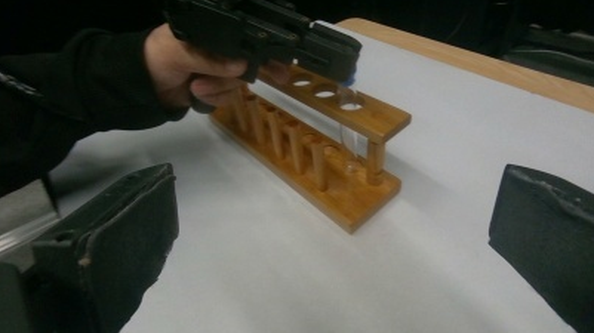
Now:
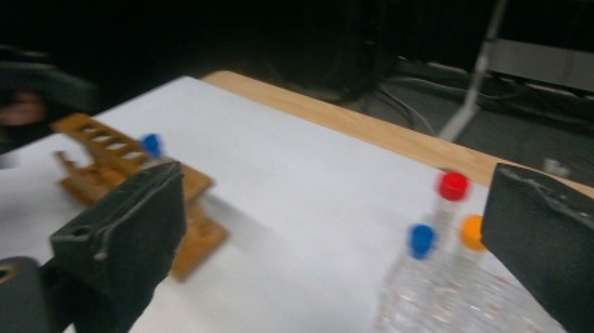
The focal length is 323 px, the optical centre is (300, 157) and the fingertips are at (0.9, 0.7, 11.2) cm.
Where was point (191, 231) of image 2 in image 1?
[361, 177]
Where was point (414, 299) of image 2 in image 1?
out of view
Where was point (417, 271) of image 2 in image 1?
out of view
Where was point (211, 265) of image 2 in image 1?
[382, 218]
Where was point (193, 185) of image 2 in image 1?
[390, 121]
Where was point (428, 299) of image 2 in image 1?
out of view
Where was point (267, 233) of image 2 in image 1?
[441, 190]
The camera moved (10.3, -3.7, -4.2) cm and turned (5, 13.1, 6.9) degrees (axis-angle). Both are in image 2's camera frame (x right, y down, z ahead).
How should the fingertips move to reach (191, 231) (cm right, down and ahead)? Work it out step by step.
Match in image 1: (361, 177)
Lens distortion: small
With the camera's turn undone = (361, 177) rotated by (-5, -13.1, -6.9) degrees = (290, 202)
Shift in x = 290 − 191 = 99 px
Pixels from centre = 290 − 300 = -10 px
Depth = (focal length × move right − pixels from centre × move ahead) ÷ shift = (323 × 10.3 − (-10) × (-4.2)) ÷ 99 = (3326.9 − 42) ÷ 99 = 3284.9 ÷ 99 = 33.2 cm
Right of the camera = (x − centre x) × depth ÷ focal length = (191 − 300) × 33.2 ÷ 323 = -11.2 cm
Down from the camera = (y − centre y) × depth ÷ focal length = (231 − 157) × 33.2 ÷ 323 = 7.6 cm
From the fingertips = (right, down, depth) − fingertips = (-11.2, 7.6, 33.2) − (0.9, 0.7, 11.2) = (-12.1, 6.9, 22.0) cm
Would the fingertips close on that exact spot? no
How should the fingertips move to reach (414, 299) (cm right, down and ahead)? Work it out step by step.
Match in image 1: out of view, so can't triangulate
Depth by eye ≈ 23.0 cm
Right of the camera = (x − centre x) × depth ÷ focal length = (414 − 300) × 23.0 ÷ 323 = 8.1 cm
Down from the camera = (y − centre y) × depth ÷ focal length = (299 − 157) × 23.0 ÷ 323 = 10.1 cm
From the fingertips = (right, down, depth) − fingertips = (8.1, 10.1, 23.0) − (0.9, 0.7, 11.2) = (7.2, 9.4, 11.8) cm
Would the fingertips close on that exact spot? no
